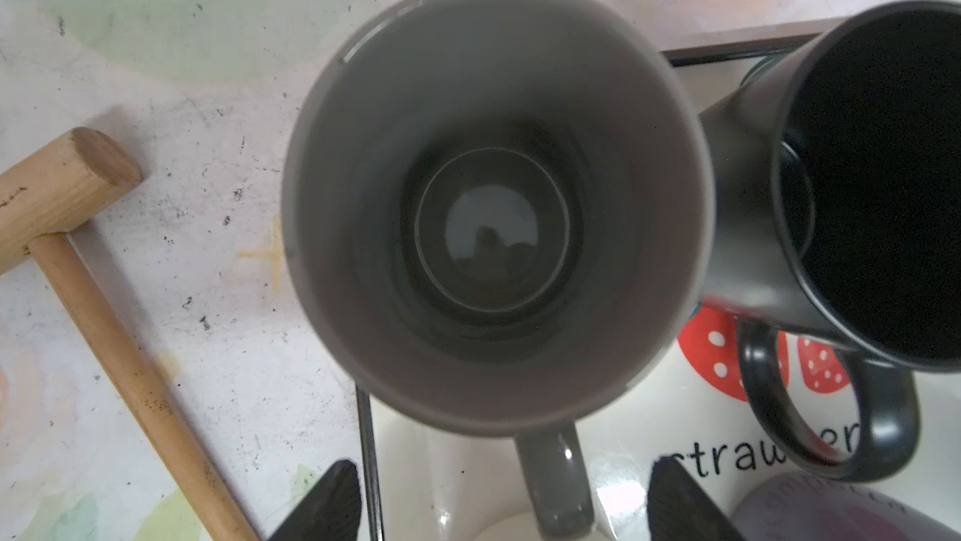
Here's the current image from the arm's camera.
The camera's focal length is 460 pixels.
depth from camera for the small wooden mallet
Measure in mm. Leave out the unit.
=> 171
how far up or down should you move the gripper, in its own frame, to line up on the small wooden mallet? Measure in mm. Leave out the unit. Positive means up.
=> 12
How far must I translate sideways so my jaws align with the small wooden mallet? Measure in mm. Leave out the unit. Use signs: + is right.
=> -181
